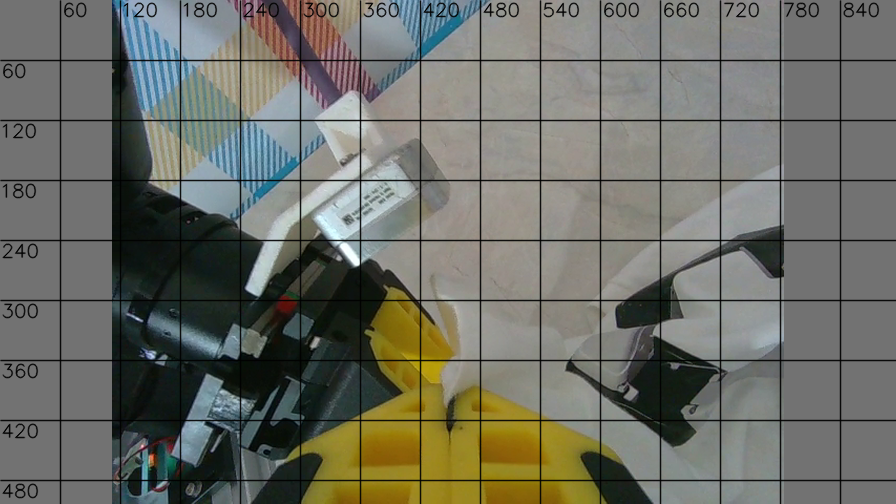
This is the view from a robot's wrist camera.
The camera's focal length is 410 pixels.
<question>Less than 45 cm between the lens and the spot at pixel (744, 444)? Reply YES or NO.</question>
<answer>YES</answer>
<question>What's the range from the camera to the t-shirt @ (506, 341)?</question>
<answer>Estimated at 9.9 cm.</answer>
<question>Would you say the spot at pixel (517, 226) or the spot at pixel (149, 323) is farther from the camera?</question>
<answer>That would be the spot at pixel (517, 226).</answer>
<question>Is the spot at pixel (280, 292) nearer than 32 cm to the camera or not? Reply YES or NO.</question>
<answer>YES</answer>
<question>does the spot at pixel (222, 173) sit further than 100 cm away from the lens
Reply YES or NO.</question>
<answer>NO</answer>
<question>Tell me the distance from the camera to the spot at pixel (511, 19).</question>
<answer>Approximately 53.6 cm.</answer>
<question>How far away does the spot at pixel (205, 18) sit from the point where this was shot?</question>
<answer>Roughly 49.7 cm from the viewpoint.</answer>
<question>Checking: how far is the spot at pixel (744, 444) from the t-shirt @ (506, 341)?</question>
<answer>Just about 20.3 cm.</answer>
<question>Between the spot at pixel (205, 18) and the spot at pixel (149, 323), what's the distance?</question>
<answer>It's about 50.3 cm.</answer>
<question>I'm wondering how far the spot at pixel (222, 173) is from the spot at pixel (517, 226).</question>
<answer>Roughly 47.5 cm.</answer>
